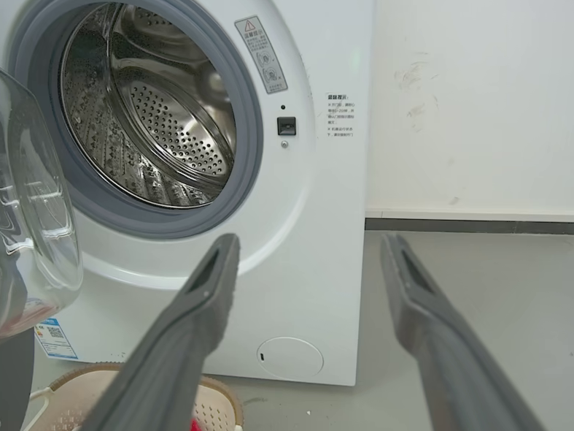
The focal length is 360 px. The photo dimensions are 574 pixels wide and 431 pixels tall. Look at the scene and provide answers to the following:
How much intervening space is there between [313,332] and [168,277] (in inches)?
9.75

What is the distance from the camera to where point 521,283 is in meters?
0.869

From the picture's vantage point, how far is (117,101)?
854mm

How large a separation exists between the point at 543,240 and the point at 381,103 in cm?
63.6

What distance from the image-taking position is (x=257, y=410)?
632mm

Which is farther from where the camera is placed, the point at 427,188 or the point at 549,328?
the point at 427,188

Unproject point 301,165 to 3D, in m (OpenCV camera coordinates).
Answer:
(0.018, -0.063, 0.457)

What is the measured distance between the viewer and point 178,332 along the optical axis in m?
0.080

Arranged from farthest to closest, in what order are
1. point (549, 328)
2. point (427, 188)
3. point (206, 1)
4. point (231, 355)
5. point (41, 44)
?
point (427, 188) > point (549, 328) > point (231, 355) > point (41, 44) > point (206, 1)

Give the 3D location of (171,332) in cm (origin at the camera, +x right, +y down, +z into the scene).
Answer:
(-2.6, 2.6, 8.0)

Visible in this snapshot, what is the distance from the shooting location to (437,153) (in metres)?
0.998

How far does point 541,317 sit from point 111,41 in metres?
1.126

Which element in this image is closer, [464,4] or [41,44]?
[41,44]

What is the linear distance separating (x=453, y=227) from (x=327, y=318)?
2.312 feet

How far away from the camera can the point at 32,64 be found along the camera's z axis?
0.467 meters

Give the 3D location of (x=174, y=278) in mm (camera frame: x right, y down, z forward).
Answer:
(-177, 99, 572)

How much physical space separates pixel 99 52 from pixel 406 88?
0.728 m

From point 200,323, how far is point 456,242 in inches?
43.18

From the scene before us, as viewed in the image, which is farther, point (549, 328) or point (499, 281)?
point (499, 281)

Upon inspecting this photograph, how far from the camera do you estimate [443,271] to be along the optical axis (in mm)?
935

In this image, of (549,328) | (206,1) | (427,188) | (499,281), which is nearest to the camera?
(206,1)

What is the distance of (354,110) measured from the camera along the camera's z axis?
15.74 inches

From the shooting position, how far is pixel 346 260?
0.495m
